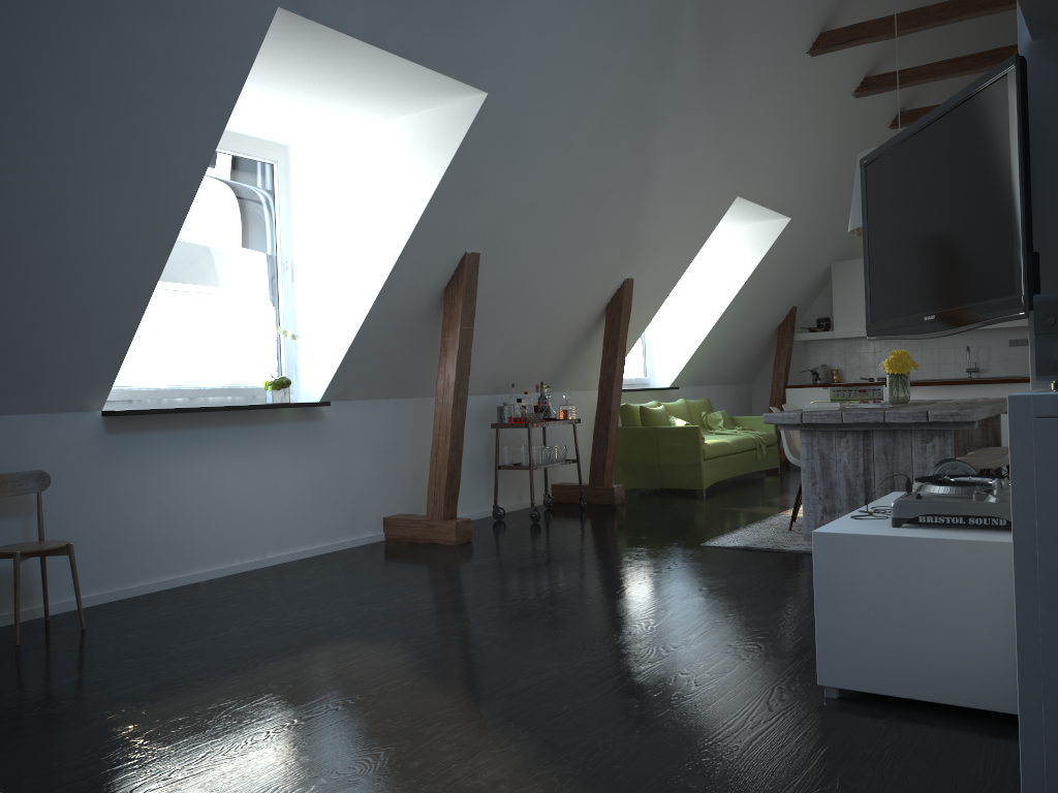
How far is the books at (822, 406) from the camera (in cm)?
559.2
